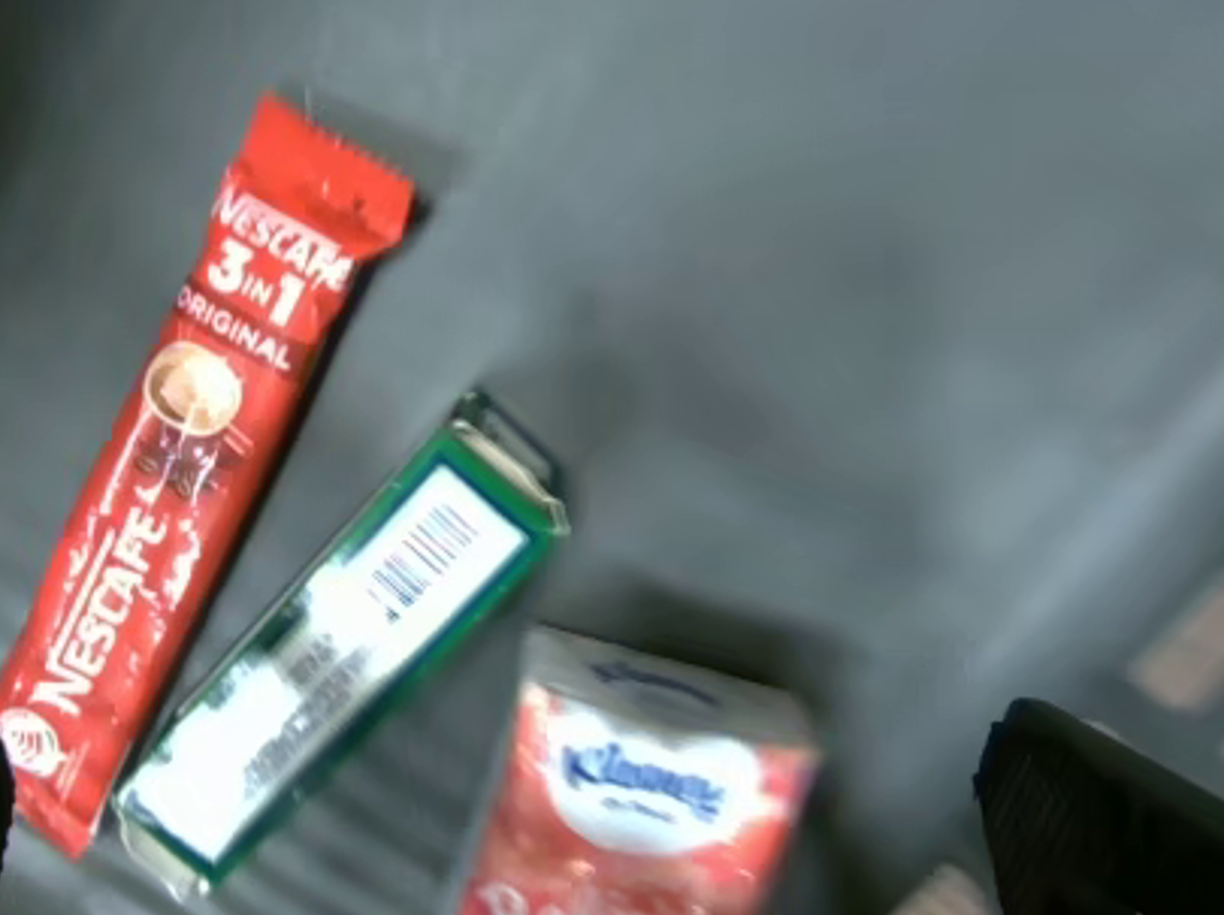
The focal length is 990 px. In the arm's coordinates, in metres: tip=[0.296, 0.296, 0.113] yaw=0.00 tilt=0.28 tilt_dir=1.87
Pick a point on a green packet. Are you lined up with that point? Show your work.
Green packet: pixel (454, 529)
Going straight down, the gripper lands at: (532, 536)
Error right in the picture ≈ -0.013 m
Error up in the picture ≈ 0.001 m
Picture right, in the arm's axes = (cos(yaw), sin(yaw)) = (cos(0.00), sin(0.00)) = (1.000, 0.000)
Picture up, in the arm's axes = (-sin(yaw), cos(yaw)) = (0.000, 1.000)
Move = error right × picture right + error up × picture up = -0.013 × (1.000, 0.000) + 0.001 × (0.000, 1.000) = (-0.013, 0.001) m
New position = tip + move = (0.296, 0.296) + (-0.013, 0.001) = (0.283, 0.297) m
Distance to move = √((-0.013)² + 0.001²) = 0.013 m
Lined up (within 0.02 m)? 0.013 < 0.02, so yes
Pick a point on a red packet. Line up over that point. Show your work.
Red packet: pixel (312, 203)
Going straight down, the gripper lands at: (532, 536)
Error right in the picture ≈ -0.041 m
Error up in the picture ≈ 0.054 m
Picture right, in the arm's axes = (cos(yaw), sin(yaw)) = (cos(0.00), sin(0.00)) = (1.000, 0.000)
Picture up, in the arm's axes = (-sin(yaw), cos(yaw)) = (0.000, 1.000)
Move = error right × picture right + error up × picture up = -0.041 × (1.000, 0.000) + 0.054 × (0.000, 1.000) = (-0.041, 0.054) m
New position = tip + move = (0.296, 0.296) + (-0.041, 0.054) = (0.255, 0.350) m
Distance to move = √((-0.041)² + 0.054²) = 0.068 m
Lined up before moving (within 0.02 m)? 0.068 ≥ 0.02, so no
